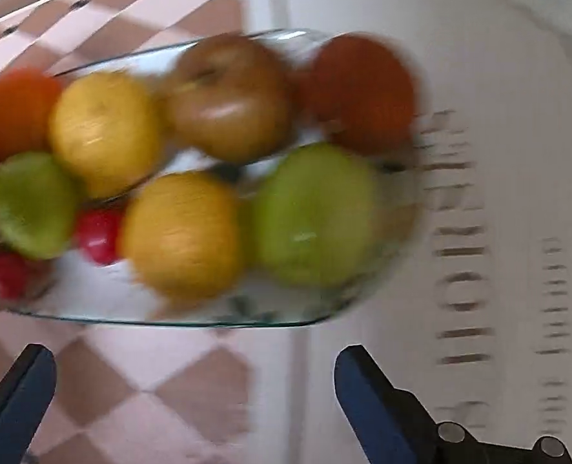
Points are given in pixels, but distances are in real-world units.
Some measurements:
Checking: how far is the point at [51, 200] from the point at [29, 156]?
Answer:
31 millimeters.
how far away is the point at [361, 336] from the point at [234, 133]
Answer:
115 millimeters.
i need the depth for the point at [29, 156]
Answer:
174 millimeters.
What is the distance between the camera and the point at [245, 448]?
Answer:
184 millimeters.
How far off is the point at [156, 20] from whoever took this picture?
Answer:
253 millimeters.
